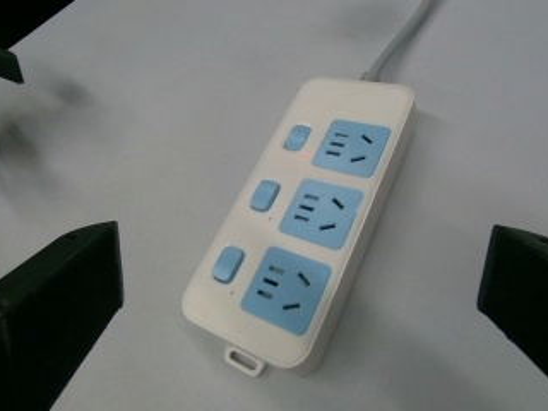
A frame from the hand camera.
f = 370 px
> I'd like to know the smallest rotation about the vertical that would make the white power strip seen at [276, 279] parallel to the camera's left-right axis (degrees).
63°
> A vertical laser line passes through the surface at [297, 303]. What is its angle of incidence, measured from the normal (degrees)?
1°
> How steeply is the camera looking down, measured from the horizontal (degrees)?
55°
